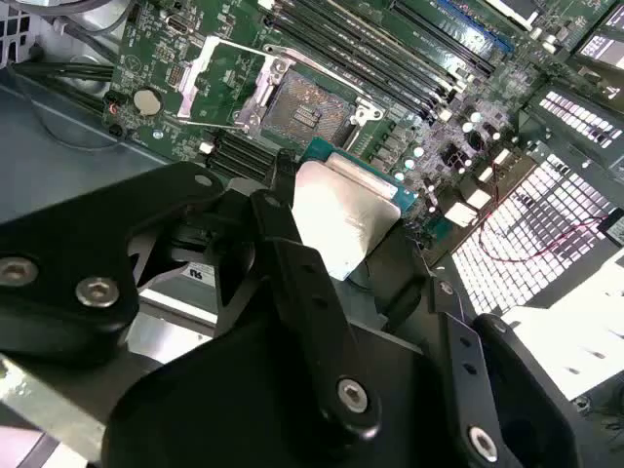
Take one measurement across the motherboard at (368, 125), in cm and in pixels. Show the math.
Physical size ≈ 33.1 cm
Edge pixels: (105, 125), (518, 125)
Apparent size = 518 − 105 = 413 px
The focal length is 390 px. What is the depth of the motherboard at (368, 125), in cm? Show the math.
Depth = focal length × physical size / apparent size = 390 × 33.1 / 413 = 31.3 cm
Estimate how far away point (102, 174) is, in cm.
27.8
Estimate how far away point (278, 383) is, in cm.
6.6
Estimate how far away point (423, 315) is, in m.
0.108
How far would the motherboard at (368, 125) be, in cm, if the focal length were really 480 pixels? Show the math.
Depth = focal length × physical size / apparent size = 480 × 33.1 / 413 = 38.5 cm
